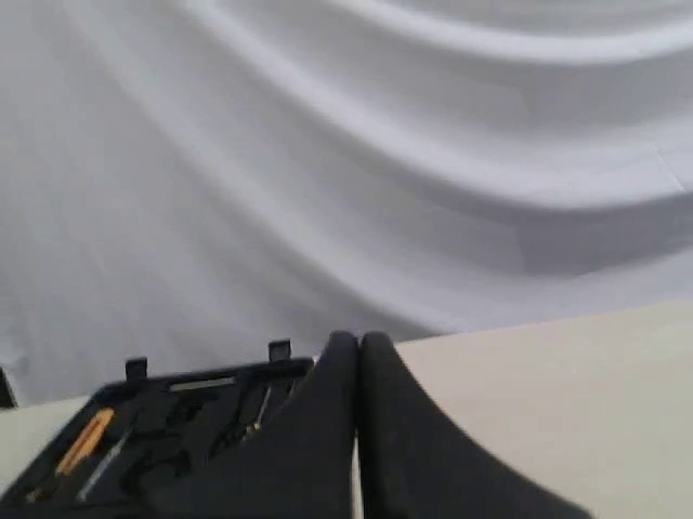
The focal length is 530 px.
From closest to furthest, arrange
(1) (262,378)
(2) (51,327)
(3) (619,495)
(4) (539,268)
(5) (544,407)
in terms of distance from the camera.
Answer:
(3) (619,495)
(5) (544,407)
(1) (262,378)
(4) (539,268)
(2) (51,327)

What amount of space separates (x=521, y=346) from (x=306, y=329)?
345mm

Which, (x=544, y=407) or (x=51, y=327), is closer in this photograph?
(x=544, y=407)

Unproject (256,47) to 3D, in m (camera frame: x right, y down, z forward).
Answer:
(-0.117, -0.251, 0.705)

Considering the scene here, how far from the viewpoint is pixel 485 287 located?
78.5 centimetres

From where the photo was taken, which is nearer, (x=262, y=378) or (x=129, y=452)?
(x=129, y=452)

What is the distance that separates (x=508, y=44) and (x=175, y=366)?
0.71m

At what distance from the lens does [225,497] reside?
0.182 ft

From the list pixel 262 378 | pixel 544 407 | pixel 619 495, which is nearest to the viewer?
pixel 619 495

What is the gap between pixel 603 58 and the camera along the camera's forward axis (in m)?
0.66

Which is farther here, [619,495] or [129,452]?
[129,452]

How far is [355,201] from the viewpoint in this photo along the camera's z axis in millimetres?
765

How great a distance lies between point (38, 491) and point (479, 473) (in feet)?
1.86

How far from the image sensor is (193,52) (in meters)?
0.72

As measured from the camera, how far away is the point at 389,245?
2.560 feet

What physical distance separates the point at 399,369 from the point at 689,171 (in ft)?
2.46

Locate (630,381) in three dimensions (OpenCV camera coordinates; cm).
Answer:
(28.2, 14.2, 53.3)

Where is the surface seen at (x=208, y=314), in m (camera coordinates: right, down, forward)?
(-0.222, 0.124, 0.868)

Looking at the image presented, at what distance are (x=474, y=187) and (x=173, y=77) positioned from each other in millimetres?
438

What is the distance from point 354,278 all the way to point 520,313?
25.0 cm

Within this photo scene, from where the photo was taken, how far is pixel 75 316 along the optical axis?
89.9 centimetres

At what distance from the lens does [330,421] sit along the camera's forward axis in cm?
7.8

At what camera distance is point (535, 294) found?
2.562 feet
